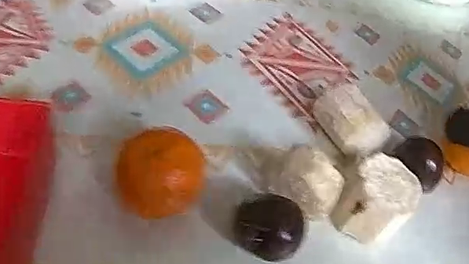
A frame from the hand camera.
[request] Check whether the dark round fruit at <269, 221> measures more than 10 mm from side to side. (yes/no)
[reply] yes
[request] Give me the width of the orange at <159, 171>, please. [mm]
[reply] 34 mm
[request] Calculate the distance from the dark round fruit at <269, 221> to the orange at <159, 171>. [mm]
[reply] 45 mm
